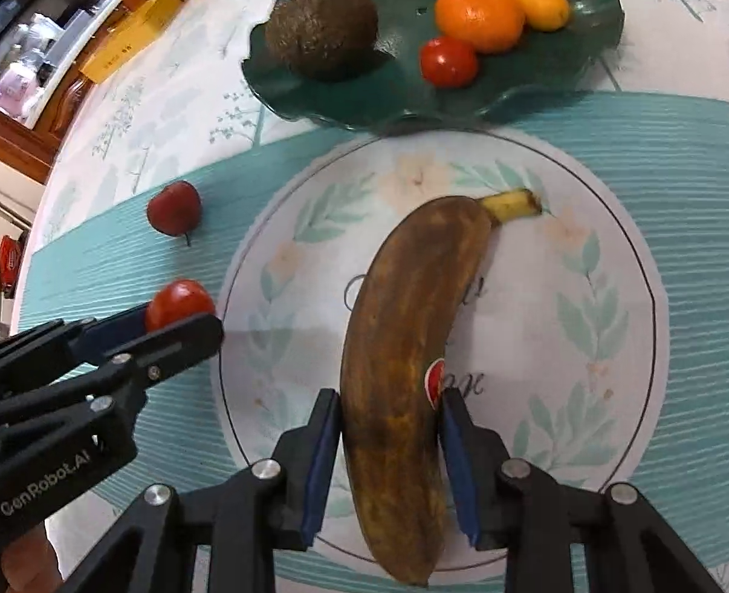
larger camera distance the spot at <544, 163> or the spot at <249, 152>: The spot at <249, 152>.
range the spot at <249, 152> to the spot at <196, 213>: 2 inches.
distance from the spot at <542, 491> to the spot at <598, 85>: 7 inches.
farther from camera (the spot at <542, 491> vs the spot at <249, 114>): The spot at <249, 114>.
